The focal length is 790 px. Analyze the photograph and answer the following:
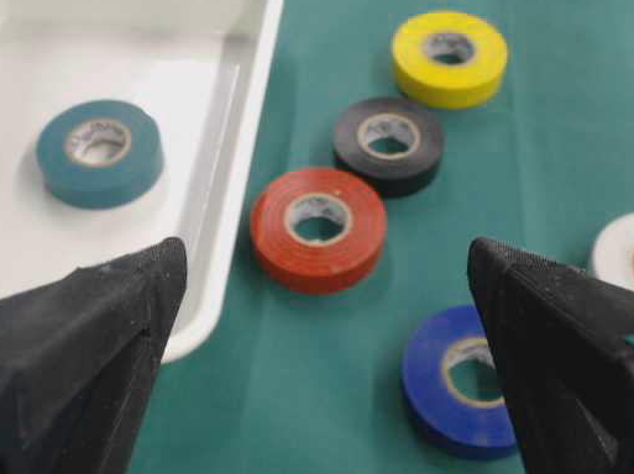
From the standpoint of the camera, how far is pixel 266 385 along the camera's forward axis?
1.290ft

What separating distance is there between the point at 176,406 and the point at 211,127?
7.38 inches

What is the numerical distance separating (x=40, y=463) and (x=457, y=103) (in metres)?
0.425

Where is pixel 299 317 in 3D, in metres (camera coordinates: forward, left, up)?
(0.416, 0.009, -0.043)

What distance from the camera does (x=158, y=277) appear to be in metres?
0.145

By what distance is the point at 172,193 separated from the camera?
1.522 feet

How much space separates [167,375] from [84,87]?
220mm

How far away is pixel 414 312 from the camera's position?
1.373 ft

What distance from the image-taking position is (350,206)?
17.18 inches

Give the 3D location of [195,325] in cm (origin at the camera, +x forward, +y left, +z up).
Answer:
(37.0, 5.7, -4.1)

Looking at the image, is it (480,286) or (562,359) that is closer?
(562,359)

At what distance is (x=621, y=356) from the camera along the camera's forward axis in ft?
0.325

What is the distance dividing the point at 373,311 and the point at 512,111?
0.177 meters

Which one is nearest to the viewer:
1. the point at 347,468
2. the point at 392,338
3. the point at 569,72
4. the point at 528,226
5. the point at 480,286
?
the point at 480,286

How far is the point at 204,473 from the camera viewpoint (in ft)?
1.205

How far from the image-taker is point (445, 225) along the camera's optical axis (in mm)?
453

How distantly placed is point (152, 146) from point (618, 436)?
0.389 m

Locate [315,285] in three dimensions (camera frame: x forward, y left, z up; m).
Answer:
(0.418, 0.001, -0.026)

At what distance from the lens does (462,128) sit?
0.497m

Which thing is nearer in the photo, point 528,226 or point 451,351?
point 451,351

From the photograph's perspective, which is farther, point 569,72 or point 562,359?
point 569,72

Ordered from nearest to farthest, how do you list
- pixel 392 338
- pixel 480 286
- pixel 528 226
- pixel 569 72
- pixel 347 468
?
1. pixel 480 286
2. pixel 347 468
3. pixel 392 338
4. pixel 528 226
5. pixel 569 72

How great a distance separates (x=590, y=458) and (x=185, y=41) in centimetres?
47.0
